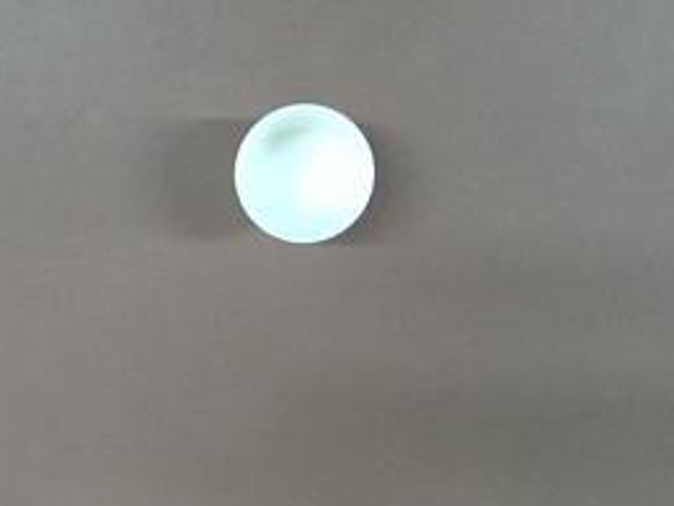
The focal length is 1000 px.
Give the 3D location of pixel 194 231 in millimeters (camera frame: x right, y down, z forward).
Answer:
(-93, -14, 642)

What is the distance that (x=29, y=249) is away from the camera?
2.073ft

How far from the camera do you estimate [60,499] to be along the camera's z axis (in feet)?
2.155

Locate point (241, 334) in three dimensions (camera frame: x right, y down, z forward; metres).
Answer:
(-0.064, 0.053, 0.655)

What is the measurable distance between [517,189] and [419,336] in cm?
11.3

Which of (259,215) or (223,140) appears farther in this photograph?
(223,140)

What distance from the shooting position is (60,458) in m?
0.653

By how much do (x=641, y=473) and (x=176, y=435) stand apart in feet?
1.015

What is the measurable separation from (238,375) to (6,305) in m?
0.160

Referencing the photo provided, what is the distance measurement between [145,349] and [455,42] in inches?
10.97

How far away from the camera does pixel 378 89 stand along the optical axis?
64.3cm

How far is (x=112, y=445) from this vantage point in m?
0.655

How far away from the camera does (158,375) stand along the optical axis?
652 mm

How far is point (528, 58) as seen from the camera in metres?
0.650

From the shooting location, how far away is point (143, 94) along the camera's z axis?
0.627m

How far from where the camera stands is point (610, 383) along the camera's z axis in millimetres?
684

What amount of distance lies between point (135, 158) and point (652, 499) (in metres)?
0.410

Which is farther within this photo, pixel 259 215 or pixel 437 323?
pixel 437 323

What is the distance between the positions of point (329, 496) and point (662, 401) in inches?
8.94

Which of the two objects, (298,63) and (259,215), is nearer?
(259,215)

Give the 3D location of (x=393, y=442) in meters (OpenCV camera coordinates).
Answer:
(0.036, 0.126, 0.675)
